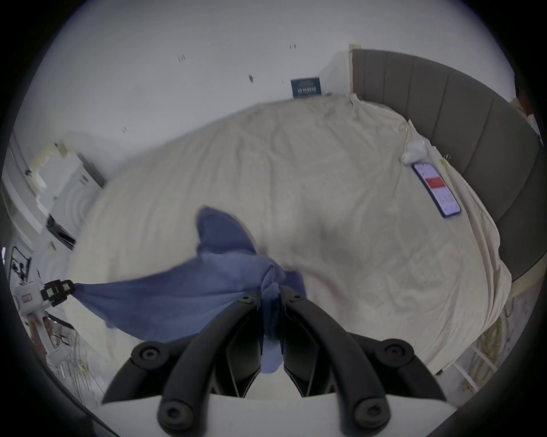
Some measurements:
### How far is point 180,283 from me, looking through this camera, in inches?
The camera is 10.0 in from point 180,283.

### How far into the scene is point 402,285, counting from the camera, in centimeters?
Somewhere near 19.1 cm.

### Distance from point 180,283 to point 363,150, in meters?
I'd say 0.524 m.

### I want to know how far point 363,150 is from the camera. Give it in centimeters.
I'd estimate 36.5 cm.

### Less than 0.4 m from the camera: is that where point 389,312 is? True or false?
true

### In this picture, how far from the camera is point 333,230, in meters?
Depth: 0.273 m.

